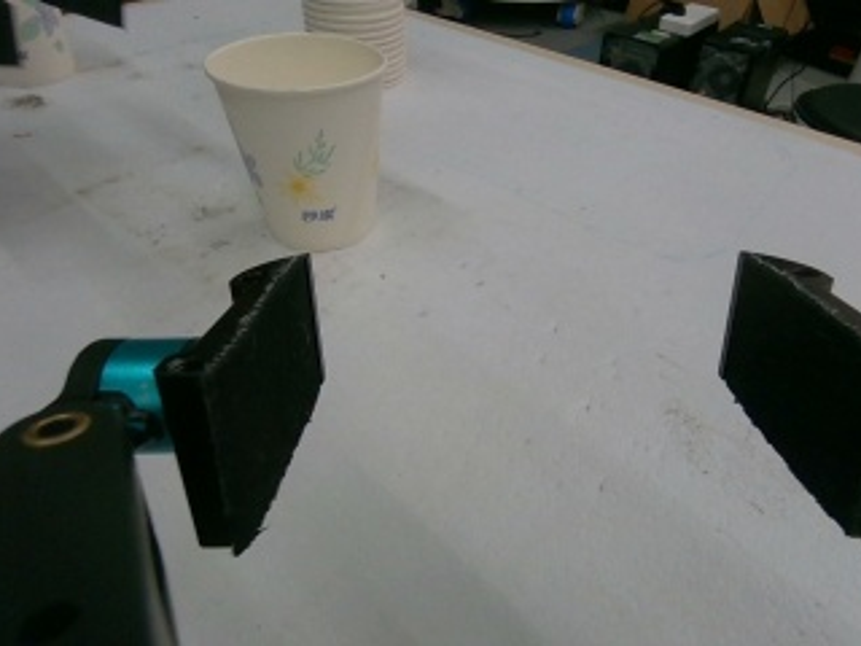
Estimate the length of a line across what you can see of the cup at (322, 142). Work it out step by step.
True span ≈ 6.0 cm
Edges: (235, 142), (378, 142)
Apparent span = 378 − 235 = 143 px
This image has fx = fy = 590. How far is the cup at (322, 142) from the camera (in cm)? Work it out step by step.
Distance from the camera = focal length × true span / apparent span = 590 × 6.0 / 143 = 24.8 cm
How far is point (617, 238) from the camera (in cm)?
29.7
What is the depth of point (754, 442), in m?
0.206
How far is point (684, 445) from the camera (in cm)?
20.4
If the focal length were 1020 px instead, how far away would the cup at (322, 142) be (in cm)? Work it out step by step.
Distance from the camera = focal length × true span / apparent span = 1020 × 6.0 / 143 = 42.8 cm
